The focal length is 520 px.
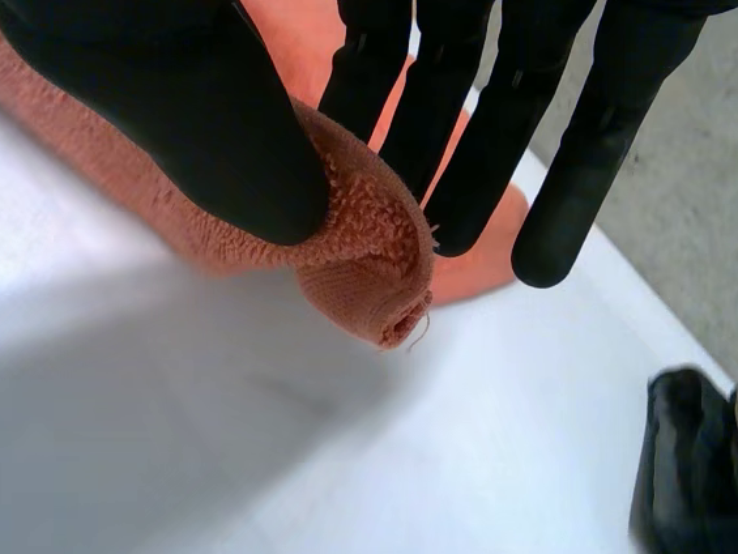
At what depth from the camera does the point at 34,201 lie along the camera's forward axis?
0.153 m

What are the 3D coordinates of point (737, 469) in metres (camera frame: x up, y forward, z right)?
(-0.097, 0.252, 0.185)

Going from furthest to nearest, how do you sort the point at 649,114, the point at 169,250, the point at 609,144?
the point at 649,114 > the point at 169,250 > the point at 609,144

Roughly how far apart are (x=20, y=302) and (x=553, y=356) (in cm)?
26.2

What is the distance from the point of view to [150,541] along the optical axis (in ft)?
0.395

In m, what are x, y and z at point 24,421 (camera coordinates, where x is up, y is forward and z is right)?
(-0.033, 0.120, -0.079)

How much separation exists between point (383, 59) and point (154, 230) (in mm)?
96

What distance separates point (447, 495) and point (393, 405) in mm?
37

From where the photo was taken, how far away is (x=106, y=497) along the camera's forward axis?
4.75 inches

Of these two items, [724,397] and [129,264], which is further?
[724,397]

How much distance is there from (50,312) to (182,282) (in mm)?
40

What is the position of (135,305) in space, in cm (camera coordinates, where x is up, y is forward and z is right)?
(-0.8, 15.4, -6.9)

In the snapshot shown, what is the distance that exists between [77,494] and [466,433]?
142 millimetres

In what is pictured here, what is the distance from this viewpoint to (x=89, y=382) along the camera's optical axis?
133mm

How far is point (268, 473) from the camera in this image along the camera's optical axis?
0.148 metres

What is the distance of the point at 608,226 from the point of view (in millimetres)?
573

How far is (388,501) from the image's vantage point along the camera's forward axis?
167 millimetres

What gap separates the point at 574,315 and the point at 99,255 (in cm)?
30.6

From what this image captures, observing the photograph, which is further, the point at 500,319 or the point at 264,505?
the point at 500,319

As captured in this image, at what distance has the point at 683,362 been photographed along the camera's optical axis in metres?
0.459

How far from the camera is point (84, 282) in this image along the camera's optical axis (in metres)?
0.148

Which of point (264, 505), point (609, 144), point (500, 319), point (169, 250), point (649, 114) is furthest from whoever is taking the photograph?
point (649, 114)

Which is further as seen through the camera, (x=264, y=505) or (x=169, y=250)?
(x=169, y=250)
